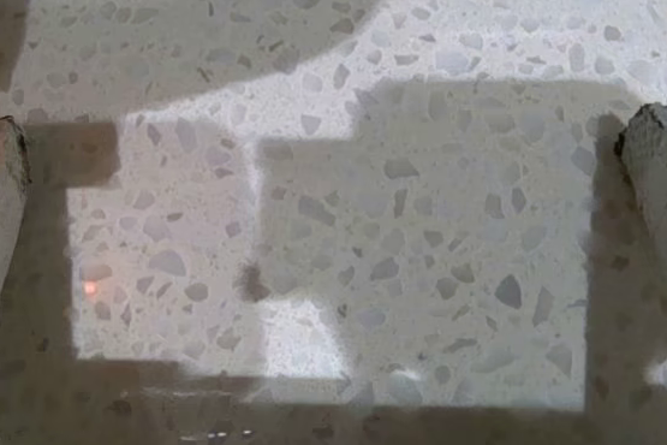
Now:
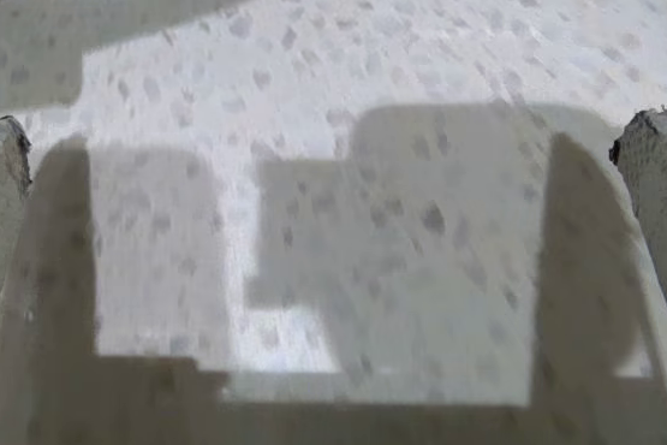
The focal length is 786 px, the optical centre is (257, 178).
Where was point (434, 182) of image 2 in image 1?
[506, 244]
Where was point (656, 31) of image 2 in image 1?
out of view
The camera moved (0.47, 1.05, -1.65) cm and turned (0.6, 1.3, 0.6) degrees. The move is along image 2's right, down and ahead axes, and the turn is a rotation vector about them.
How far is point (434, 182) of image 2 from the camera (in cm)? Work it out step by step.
Same point in image 1: (506, 244)
Lens distortion: small
Without the rotation = (506, 244) rotated by (-0.6, -1.3, -0.6) degrees = (487, 249)
Parallax in y = 249 - 182 = 67 px
Pixels from centre = 249 - 178 = 71 px
Depth = (focal length * move down - pixels from centre * move ahead) / parallax = (786 * 1.05 - 71 * (-1.65)) / 67 = (825.3 - (-117.15)) / 67 = 942.45 / 67 = 14.1 cm
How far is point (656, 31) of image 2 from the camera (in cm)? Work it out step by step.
Same point in image 1: out of view, so can't triangulate
Depth by eye ≈ 14.6 cm
